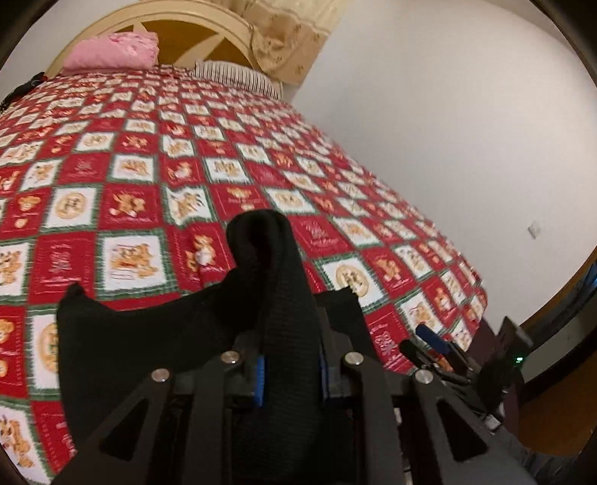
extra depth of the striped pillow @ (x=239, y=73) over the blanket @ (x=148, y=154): 782 mm.
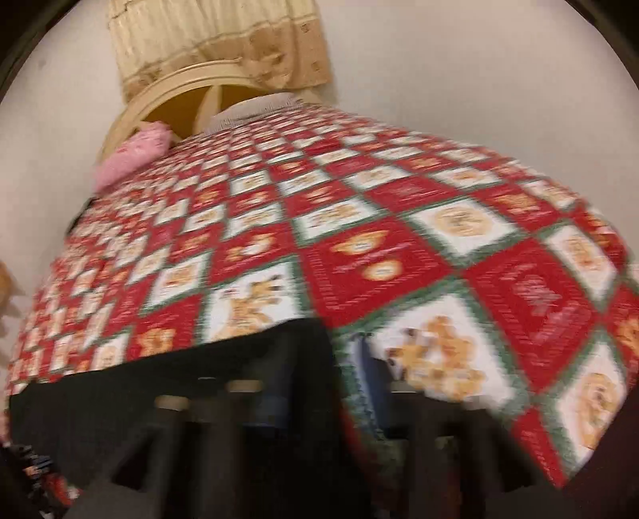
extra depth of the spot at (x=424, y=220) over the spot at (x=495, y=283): 68 mm.
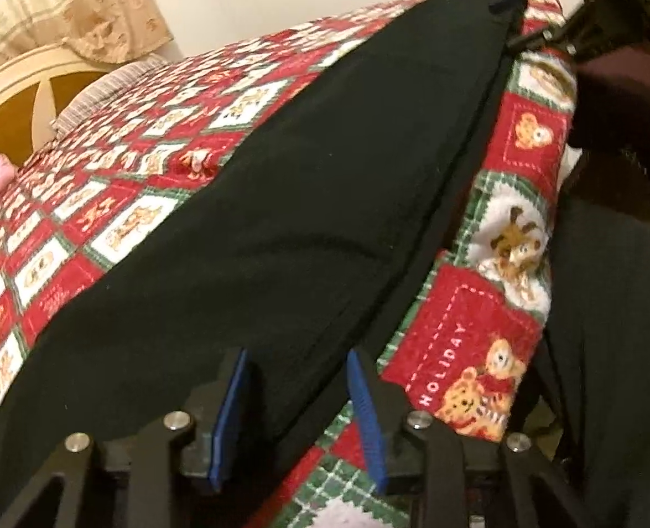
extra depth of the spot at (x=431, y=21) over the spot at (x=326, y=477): 155 mm.
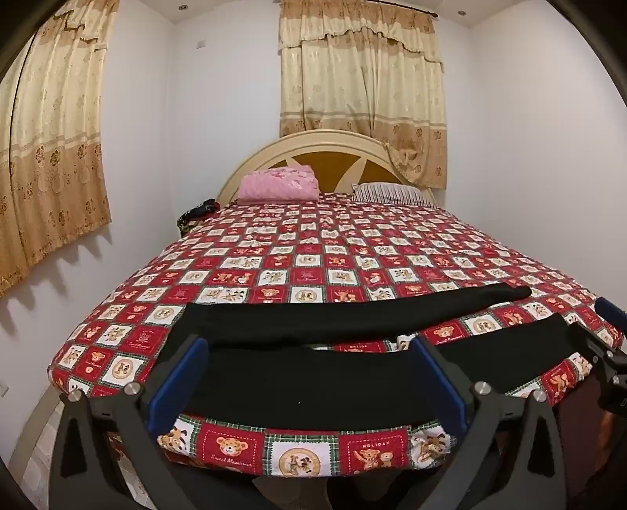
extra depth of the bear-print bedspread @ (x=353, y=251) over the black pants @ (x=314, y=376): 457 mm.
